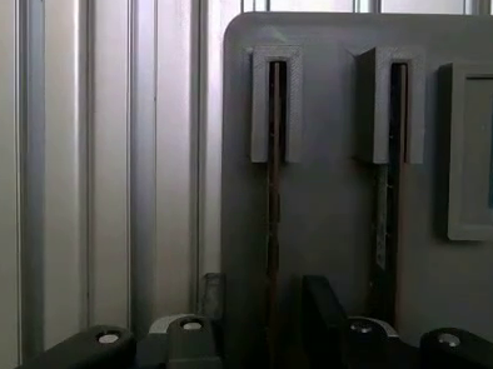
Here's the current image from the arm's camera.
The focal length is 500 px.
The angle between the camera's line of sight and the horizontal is 83 degrees.
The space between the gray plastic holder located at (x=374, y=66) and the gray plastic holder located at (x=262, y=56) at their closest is 1.9 cm.
